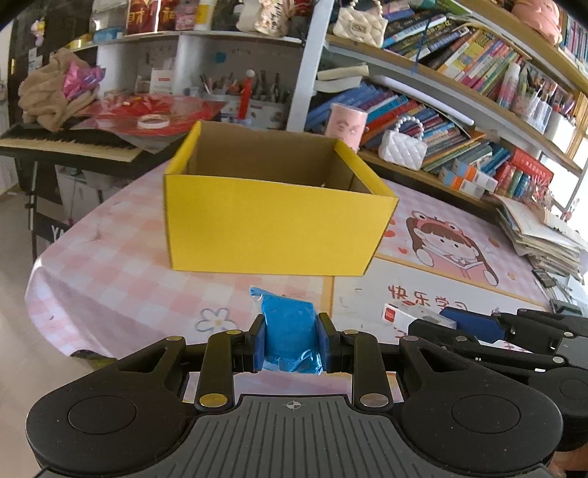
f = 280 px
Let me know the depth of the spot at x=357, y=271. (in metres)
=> 0.343 metres.
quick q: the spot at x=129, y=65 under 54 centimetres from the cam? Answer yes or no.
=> No.
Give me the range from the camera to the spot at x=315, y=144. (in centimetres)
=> 42.8 centimetres.
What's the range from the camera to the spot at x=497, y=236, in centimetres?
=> 60.6 centimetres.
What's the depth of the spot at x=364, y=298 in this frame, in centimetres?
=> 32.0 centimetres.
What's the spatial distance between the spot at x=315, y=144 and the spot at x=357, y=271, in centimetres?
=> 22.5 centimetres.
